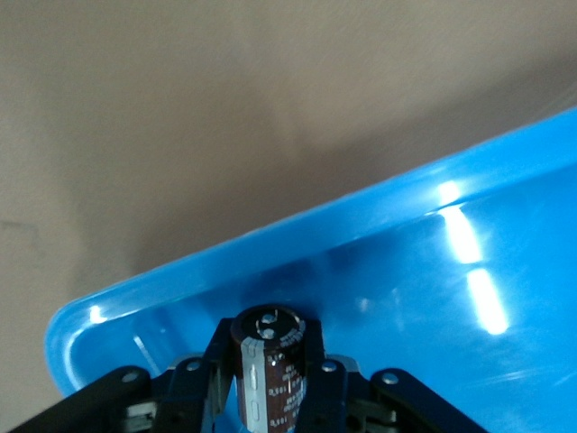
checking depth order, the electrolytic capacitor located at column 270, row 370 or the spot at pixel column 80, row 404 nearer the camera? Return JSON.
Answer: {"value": "spot at pixel column 80, row 404"}
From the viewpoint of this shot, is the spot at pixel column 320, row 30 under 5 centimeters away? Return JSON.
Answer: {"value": false}
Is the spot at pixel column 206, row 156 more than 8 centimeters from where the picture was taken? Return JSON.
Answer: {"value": true}
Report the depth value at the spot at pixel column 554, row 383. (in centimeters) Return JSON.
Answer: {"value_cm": 14.7}
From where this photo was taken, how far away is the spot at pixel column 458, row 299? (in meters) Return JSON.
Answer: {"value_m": 0.141}
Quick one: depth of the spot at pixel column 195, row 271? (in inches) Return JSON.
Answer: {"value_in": 4.6}
